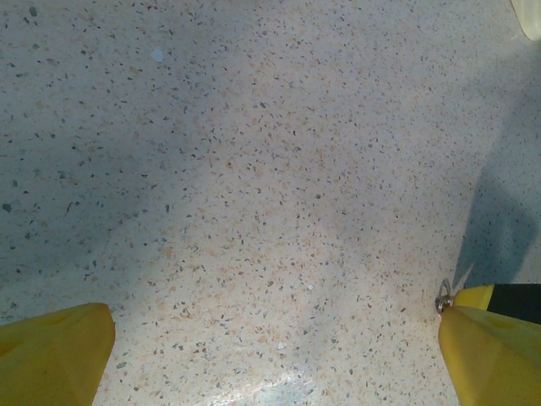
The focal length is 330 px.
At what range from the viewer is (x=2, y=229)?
0.150 metres

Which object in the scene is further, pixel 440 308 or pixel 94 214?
pixel 440 308

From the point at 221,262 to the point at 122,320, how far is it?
0.194 feet

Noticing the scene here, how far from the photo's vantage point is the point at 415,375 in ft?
0.802

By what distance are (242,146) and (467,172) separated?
23.8 cm

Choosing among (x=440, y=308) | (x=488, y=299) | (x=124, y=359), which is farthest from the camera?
(x=440, y=308)

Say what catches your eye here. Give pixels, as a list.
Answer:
- small silvery ring (443,299)

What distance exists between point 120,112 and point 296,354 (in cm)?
17.8

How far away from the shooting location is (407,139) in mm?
290

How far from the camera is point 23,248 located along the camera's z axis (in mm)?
153

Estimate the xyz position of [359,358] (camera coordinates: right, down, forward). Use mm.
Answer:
(61, 107, 225)

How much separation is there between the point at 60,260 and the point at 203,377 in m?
0.096

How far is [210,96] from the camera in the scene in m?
0.211

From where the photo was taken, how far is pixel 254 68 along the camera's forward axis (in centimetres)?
23.0

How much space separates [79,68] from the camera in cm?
17.8

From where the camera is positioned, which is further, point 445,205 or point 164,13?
point 445,205

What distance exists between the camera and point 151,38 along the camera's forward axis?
20.0 cm

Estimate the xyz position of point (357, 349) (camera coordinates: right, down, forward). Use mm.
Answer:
(60, 101, 226)
